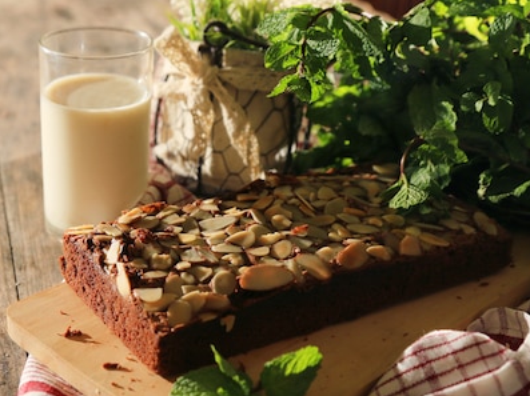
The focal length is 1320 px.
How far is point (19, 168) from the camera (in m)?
0.809
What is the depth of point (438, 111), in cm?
65.5
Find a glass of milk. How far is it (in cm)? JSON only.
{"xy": [95, 124], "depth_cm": 69.1}
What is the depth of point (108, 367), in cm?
58.8
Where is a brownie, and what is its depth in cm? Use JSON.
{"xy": [269, 266], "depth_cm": 59.7}
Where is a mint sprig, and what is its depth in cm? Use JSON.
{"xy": [242, 391], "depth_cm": 55.7}
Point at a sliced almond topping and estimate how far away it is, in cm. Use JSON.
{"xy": [265, 278], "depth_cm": 59.2}
